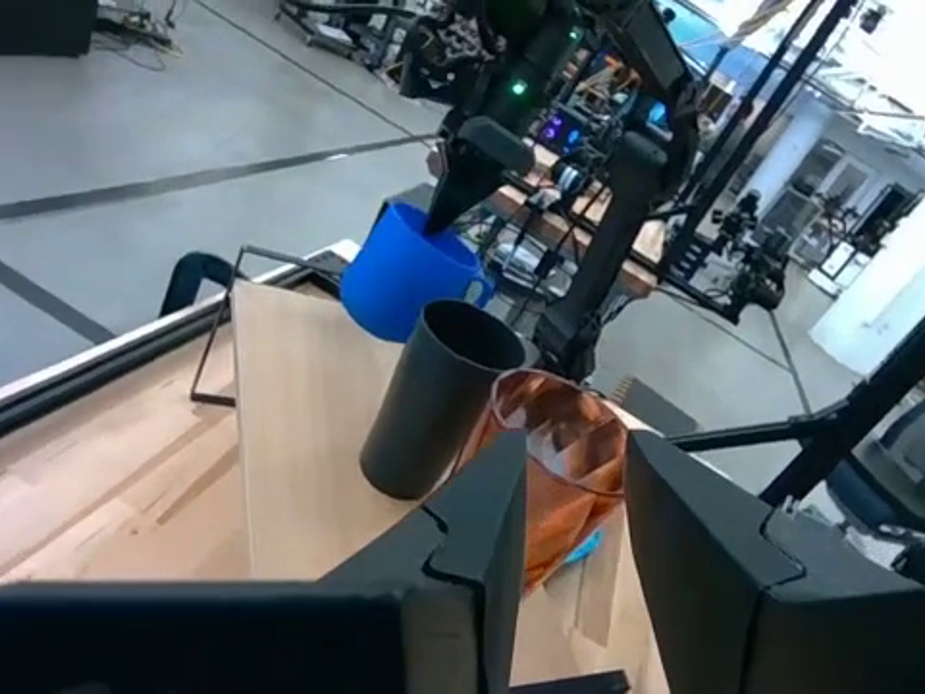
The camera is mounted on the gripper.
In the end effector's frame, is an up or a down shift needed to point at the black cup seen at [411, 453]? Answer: down
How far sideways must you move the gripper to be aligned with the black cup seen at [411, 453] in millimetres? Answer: 89 millimetres left
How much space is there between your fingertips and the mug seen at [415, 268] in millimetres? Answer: 412 millimetres
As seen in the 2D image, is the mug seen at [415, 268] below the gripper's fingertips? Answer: no
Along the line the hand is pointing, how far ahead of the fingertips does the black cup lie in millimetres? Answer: 272 millimetres
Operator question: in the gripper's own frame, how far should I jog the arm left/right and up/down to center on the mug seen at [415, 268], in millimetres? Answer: 102 millimetres left, 53 millimetres down
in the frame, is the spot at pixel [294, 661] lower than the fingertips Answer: yes
